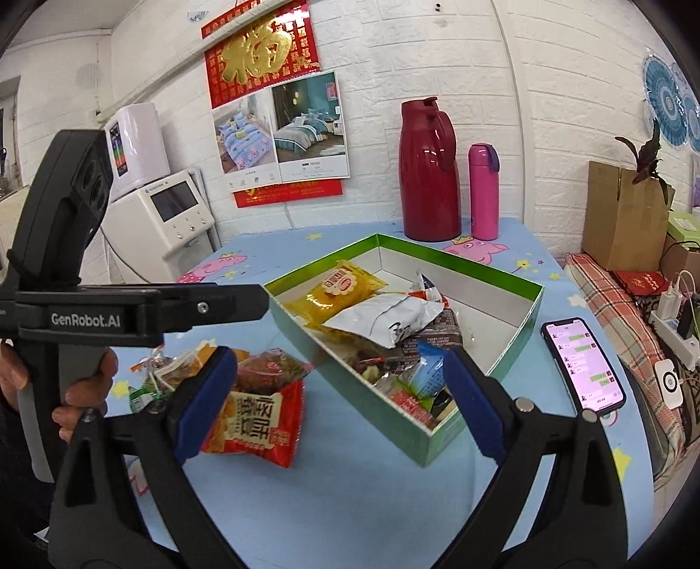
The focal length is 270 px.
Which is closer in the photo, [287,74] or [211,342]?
[211,342]

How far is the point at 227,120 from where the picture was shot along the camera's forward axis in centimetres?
65.3

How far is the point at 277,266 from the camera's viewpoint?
0.572m

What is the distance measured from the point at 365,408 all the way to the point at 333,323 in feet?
0.284

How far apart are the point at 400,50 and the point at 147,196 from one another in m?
0.788

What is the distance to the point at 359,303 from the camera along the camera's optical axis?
0.271 m

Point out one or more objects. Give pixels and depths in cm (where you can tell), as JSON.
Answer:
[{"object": "cardboard box", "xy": [621, 214]}, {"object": "red packet", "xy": [258, 425], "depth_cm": 20.0}, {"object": "lit phone", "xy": [582, 363]}, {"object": "white machine", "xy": [171, 219], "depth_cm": 68.9}]

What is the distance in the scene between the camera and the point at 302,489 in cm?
16.9

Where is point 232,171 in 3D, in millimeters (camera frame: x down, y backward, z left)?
(-314, -732, 319)

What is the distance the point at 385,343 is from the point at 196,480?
22.7 centimetres

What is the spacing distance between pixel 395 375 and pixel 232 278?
0.461m

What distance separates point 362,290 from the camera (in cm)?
29.5

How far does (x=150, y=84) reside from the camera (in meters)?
0.605

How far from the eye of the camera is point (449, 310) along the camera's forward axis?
282mm

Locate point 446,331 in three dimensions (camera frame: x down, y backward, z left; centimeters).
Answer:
(5.8, -25.9, -11.3)

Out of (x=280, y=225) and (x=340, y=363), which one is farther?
(x=280, y=225)

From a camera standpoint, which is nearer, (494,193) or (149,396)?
(149,396)

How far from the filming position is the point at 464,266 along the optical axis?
31.6 centimetres
